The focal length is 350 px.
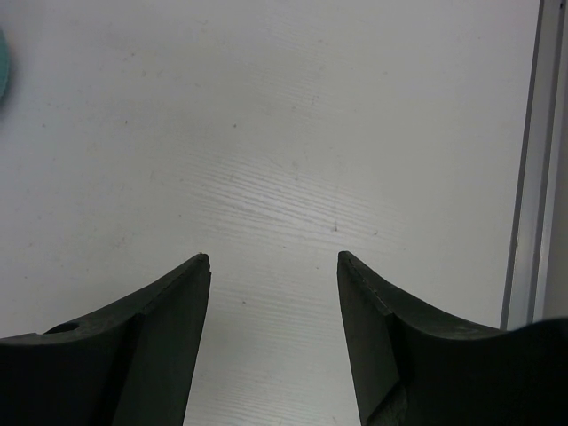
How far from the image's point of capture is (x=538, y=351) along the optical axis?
1.40 inches

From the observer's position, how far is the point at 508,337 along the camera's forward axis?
40 mm

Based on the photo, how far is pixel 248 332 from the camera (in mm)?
282

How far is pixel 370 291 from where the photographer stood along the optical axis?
0.097 meters

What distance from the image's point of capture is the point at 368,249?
12.19 inches

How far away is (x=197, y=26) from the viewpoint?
11.94 inches

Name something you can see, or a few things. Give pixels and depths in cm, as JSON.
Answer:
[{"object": "metal rail", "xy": [525, 159], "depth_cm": 35.8}]

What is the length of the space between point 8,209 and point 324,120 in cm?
26.1

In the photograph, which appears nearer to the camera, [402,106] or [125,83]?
[125,83]

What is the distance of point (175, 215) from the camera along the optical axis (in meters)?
0.281

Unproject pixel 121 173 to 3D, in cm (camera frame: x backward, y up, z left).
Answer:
(-27.7, 3.3, 13.1)

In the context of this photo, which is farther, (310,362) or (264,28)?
(264,28)

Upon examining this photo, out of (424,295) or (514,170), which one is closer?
(424,295)

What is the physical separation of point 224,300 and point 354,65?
0.797 feet

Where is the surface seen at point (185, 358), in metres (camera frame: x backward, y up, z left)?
(-0.113, -0.046, 0.032)

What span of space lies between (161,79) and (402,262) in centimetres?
26.2

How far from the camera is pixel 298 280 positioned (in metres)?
0.294

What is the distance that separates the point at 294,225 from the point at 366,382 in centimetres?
20.6
